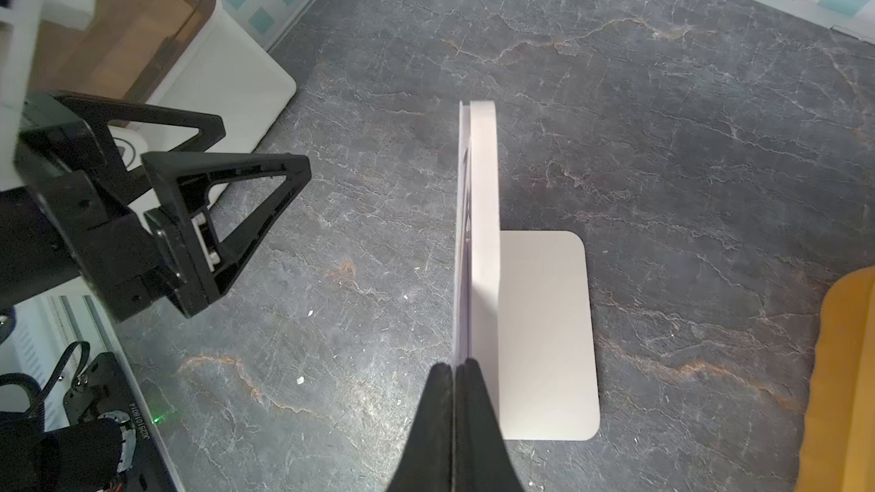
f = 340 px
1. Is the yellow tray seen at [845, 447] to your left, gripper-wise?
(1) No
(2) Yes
(1) No
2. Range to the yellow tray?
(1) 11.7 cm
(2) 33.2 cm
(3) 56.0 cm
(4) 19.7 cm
(4) 19.7 cm
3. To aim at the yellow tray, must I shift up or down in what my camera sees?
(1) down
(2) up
(1) down
